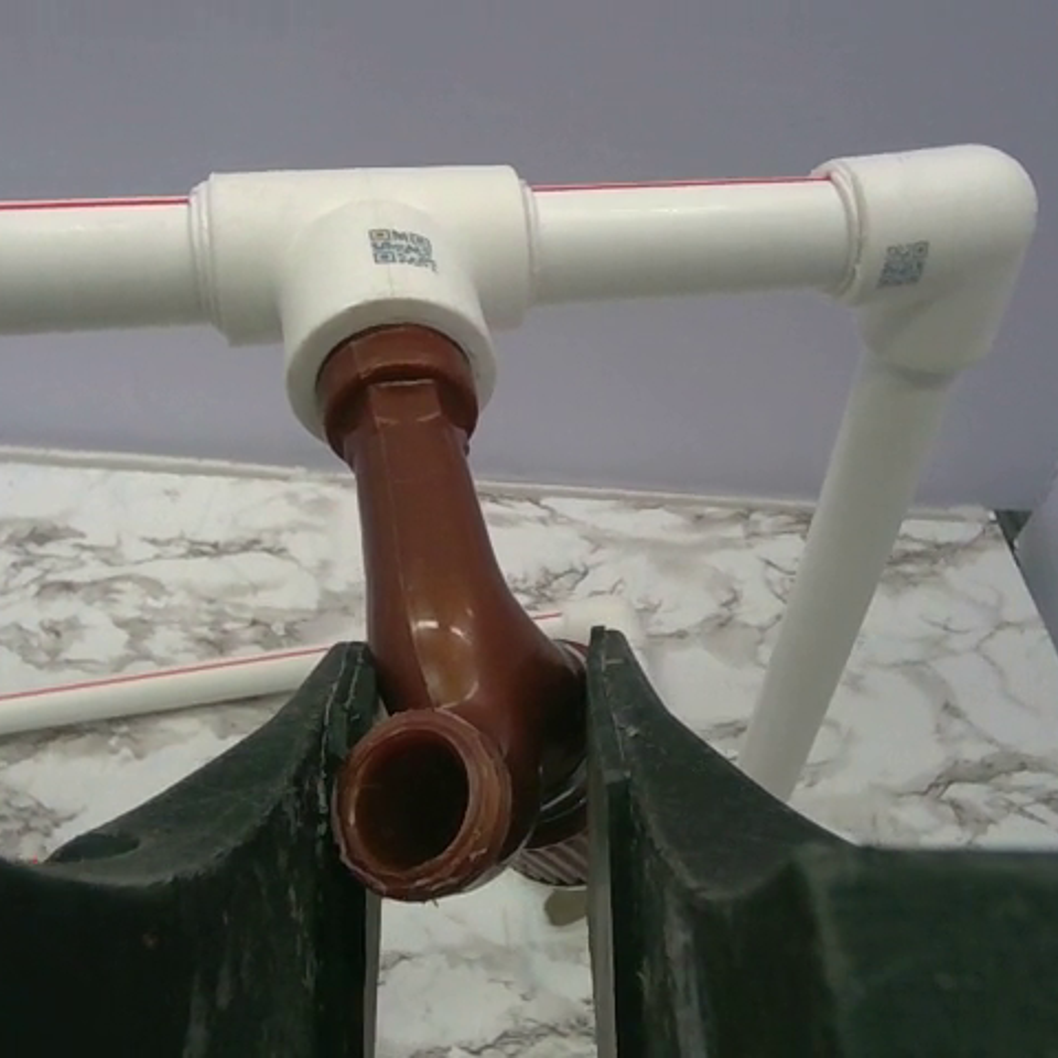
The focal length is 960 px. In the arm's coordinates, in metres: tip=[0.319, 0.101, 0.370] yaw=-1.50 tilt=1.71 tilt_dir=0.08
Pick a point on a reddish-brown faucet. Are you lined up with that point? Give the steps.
Reddish-brown faucet: pixel (463, 770)
Going straight down, the gripper lands at: (485, 656)
Gap right in the picture: about 0.000 m
Gap up in the picture: about -0.046 m
Picture right, in the arm's axes = (cos(yaw), sin(yaw)) = (cos(-1.50), sin(-1.50)) = (0.071, -0.997)
Picture up, in the arm's axes = (-sin(yaw), cos(yaw)) = (0.997, 0.071)
Move = gap right * picture right + gap up * picture up = 0.000 * (0.071, -0.997) + (-0.046) * (0.997, 0.071) = (-0.046, -0.003) m
Goal = tip + move = (0.319, 0.101) + (-0.046, -0.003) = (0.273, 0.098) m
Length of the move = sqrt((-0.046)^2 + (-0.003)^2) = 0.046 m
Lined up (within 0.02 m)? 0.046 >= 0.02, so no
